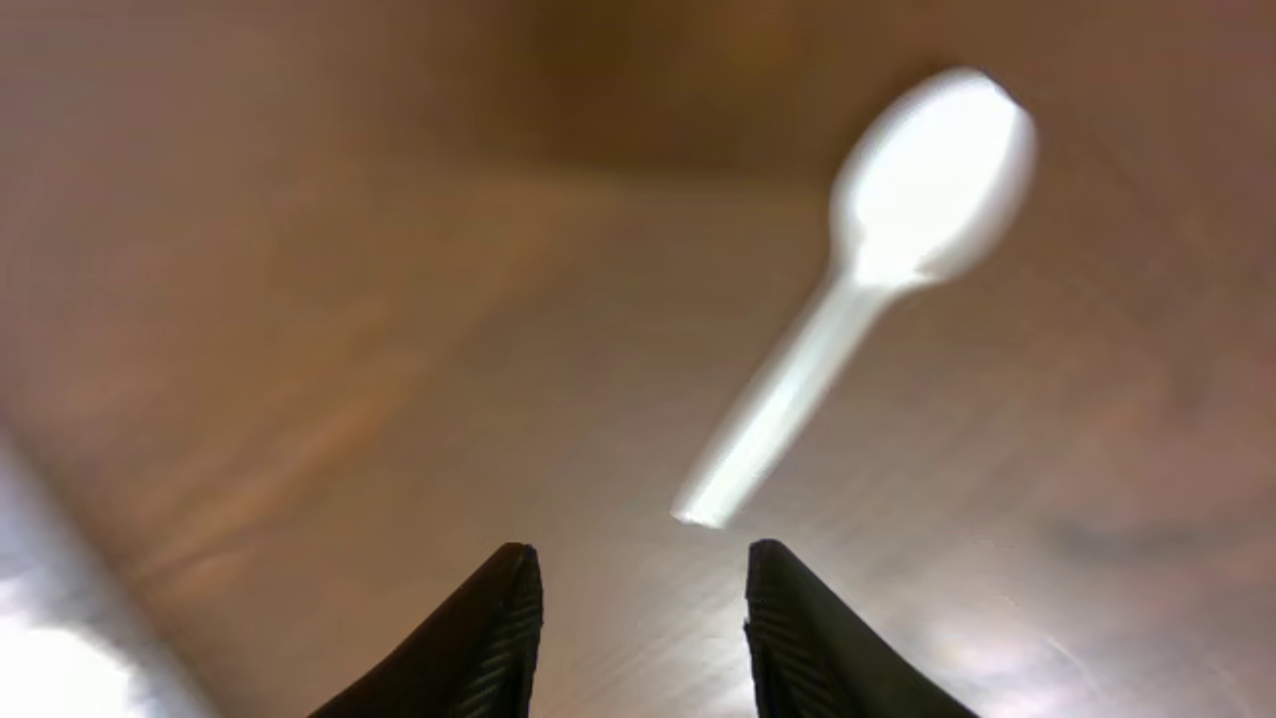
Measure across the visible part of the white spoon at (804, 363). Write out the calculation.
Physical span ~ 17.6 cm
Edges: (692, 521), (999, 91)
Span in pixels = sqrt((999 - 692)**2 + (521 - 91)**2) = 528 px
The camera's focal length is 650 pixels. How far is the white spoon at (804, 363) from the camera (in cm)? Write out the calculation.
Distance = focal length * physical span / span in pixels = 650 * 17.6 / 528 = 21.7 cm
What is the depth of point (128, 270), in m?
0.27
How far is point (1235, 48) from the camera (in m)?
0.19
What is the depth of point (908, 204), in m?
0.21
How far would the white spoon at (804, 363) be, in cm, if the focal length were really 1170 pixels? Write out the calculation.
Distance = focal length * physical span / span in pixels = 1170 * 17.6 / 528 = 39.0 cm
